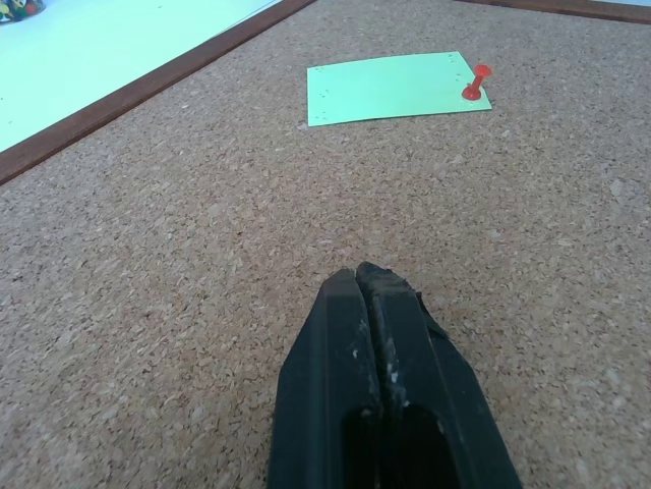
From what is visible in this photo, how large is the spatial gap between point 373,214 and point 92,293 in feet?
0.281

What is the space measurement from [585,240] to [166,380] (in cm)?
11.9

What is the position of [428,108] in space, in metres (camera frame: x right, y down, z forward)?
(0.042, -0.058, 0.164)

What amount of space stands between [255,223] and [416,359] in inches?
3.02

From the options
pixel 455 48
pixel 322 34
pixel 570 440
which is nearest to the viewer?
pixel 570 440

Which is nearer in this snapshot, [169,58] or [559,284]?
[559,284]

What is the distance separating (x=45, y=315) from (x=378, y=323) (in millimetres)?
94

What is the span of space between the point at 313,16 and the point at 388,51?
6.8 cm

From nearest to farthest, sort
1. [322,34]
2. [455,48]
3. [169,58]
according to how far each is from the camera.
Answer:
[455,48] < [322,34] < [169,58]

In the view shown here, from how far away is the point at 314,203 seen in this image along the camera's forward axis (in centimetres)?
13.1

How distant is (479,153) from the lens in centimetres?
14.3

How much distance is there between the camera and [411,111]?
0.163 m

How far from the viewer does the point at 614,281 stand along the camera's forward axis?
0.105 meters

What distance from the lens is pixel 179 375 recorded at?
0.095 metres

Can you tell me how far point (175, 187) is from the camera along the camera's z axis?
0.141m

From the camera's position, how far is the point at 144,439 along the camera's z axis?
0.086 m

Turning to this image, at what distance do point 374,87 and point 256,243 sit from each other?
0.100m

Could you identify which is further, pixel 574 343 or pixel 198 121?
pixel 198 121

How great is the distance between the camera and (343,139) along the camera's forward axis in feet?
0.504

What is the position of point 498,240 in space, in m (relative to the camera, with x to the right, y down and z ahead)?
(0.050, -0.002, 0.116)

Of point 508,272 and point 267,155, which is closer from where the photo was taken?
point 508,272

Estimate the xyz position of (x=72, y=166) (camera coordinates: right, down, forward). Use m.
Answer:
(-0.098, -0.032, 0.153)

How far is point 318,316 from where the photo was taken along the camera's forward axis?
0.260 feet
